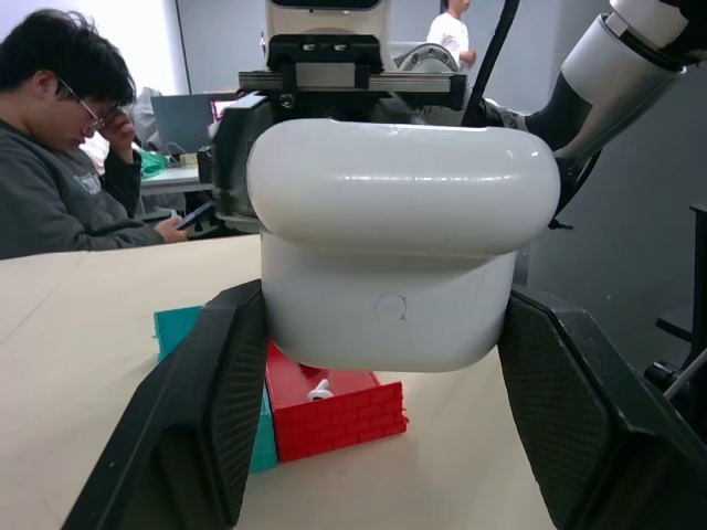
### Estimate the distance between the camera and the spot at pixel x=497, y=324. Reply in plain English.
Its depth is about 8.7 cm.

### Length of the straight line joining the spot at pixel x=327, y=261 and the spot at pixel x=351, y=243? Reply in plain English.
About 1.0 cm apart.

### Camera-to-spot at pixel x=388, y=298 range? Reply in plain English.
That's 8.3 cm.

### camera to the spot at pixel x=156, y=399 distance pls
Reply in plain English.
Looks like 6.3 cm.

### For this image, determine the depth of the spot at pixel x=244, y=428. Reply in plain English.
I'd estimate 7.5 cm.

